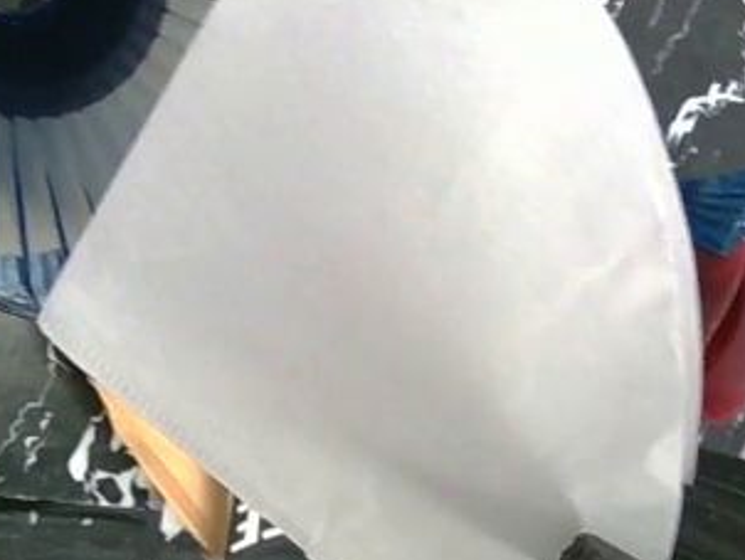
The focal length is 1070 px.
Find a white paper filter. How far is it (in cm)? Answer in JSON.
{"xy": [371, 294], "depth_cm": 14.7}
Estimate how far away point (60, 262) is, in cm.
20.8
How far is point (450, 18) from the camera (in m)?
0.127
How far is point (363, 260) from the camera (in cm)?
14.5
